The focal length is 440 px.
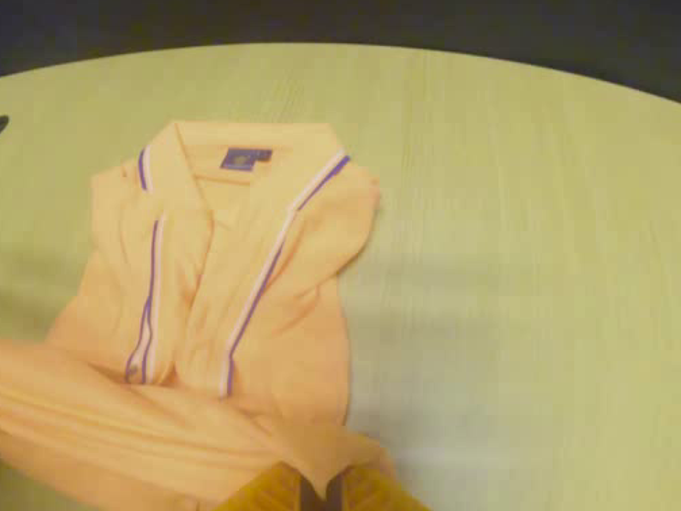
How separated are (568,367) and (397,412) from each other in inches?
4.69

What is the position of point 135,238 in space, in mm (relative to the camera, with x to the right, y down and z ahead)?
(-160, -16, 312)

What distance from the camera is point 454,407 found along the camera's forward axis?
0.785 ft

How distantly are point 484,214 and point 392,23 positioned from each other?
0.870ft

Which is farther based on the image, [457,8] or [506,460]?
[457,8]

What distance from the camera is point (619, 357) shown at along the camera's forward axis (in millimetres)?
249

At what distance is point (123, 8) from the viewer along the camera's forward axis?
1.301 ft

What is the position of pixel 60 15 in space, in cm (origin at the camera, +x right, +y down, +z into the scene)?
(-35.8, -36.6, 39.4)

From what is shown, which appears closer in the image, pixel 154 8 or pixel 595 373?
pixel 595 373

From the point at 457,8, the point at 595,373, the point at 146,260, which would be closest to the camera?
the point at 595,373

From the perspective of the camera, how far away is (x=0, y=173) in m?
0.373

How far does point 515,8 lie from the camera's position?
34.1 cm

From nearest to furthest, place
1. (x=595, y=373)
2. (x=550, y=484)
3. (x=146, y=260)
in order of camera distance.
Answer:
(x=550, y=484)
(x=595, y=373)
(x=146, y=260)

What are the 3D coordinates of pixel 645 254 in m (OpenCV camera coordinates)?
(0.251, -0.004, 0.292)

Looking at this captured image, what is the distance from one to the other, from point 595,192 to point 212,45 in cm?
46.5

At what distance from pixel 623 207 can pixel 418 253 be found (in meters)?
0.199

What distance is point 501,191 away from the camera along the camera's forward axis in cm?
32.9

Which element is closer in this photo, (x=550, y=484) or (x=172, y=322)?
(x=550, y=484)

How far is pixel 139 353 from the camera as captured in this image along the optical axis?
256 millimetres

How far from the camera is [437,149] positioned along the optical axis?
35.5cm

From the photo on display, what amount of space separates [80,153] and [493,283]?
0.406m

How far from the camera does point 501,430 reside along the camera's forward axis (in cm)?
22.9

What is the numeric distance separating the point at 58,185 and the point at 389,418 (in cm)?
37.2
